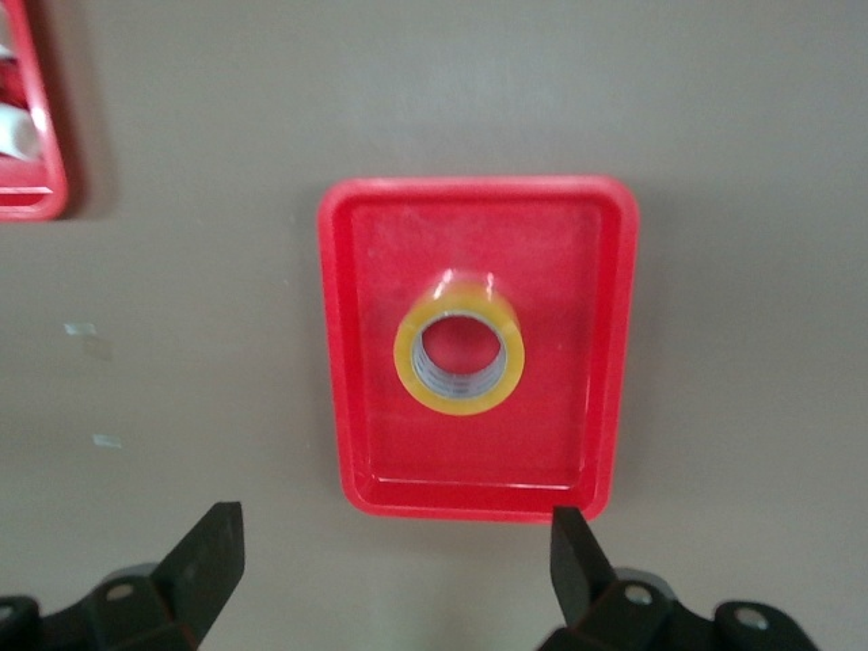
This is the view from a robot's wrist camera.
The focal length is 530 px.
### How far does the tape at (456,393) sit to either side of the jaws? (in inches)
Right by 1.2 in

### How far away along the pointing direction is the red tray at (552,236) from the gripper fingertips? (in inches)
12.0 in

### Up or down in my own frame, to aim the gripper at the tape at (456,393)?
Down

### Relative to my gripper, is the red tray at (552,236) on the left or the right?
Right

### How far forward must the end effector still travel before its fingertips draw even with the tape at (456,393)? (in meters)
0.305 m

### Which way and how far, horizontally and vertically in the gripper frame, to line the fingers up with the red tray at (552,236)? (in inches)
Right by 4.5 in, then up by 4.1 in

